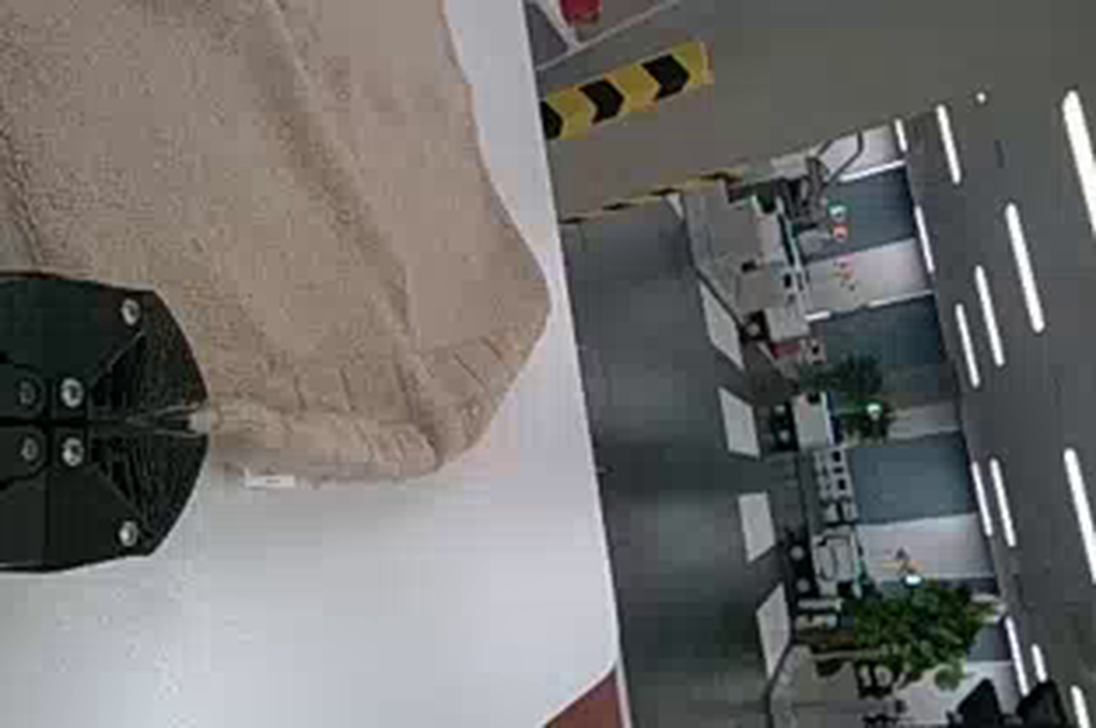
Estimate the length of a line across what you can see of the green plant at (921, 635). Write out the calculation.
Physical size ~ 126.9 cm
Opposite edges: (856, 635), (975, 635)
Size in the image = 975 - 856 = 119 px
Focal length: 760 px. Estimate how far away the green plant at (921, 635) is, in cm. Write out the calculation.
Depth = focal length * physical size / size in the image = 760 * 126.9 / 119 = 810.5 cm
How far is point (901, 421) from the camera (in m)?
12.247
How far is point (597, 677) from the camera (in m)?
0.512
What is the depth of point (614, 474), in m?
3.482
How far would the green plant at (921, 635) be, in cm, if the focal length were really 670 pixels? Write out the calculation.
Depth = focal length * physical size / size in the image = 670 * 126.9 / 119 = 714.5 cm
